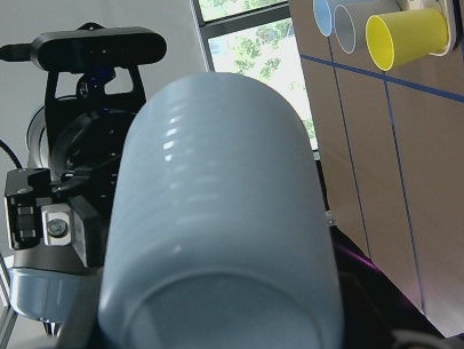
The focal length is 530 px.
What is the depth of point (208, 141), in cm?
13.3
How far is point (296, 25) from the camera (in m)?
1.352
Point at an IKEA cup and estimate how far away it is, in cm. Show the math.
Location: (401, 37)
Endpoints: (399, 11), (415, 58)
Span in the image = sqrt((415 - 399)^2 + (58 - 11)^2) = 50 px
Real span: about 6.4 cm
Distance = focal length * real span / span in the image = 530 * 6.4 / 50 = 67.8 cm
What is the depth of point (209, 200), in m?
0.113
